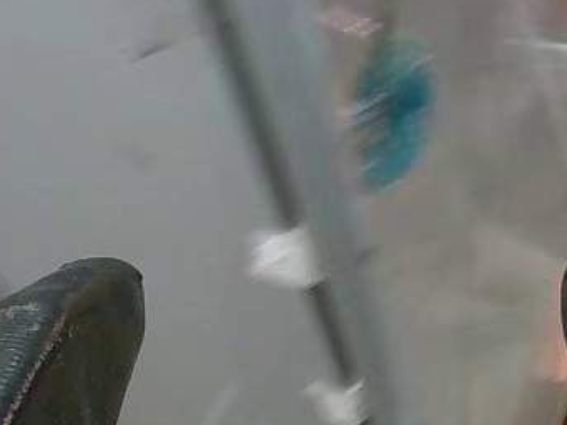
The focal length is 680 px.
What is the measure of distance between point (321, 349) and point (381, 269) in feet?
0.242

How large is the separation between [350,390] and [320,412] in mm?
45

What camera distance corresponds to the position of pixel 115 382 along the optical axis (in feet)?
0.284

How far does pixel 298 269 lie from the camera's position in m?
0.331

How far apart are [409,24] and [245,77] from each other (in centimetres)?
8.6

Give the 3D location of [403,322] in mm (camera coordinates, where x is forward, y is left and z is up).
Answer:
(348, -62, -58)

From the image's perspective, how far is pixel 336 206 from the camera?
0.291m

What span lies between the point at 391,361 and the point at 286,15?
0.633 feet

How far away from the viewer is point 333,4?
0.258m

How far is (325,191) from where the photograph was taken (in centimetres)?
28.8

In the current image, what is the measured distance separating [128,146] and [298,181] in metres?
0.101

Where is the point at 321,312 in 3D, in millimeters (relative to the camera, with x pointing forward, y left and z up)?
(346, -20, -52)

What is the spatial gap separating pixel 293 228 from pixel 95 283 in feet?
0.757

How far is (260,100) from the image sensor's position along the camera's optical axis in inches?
10.72

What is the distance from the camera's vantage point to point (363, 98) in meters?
0.284

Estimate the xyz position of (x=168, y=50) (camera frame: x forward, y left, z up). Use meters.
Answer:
(0.280, 0.046, 0.065)

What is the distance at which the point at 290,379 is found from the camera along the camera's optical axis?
0.412 metres

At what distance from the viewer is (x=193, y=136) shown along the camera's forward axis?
0.307 meters
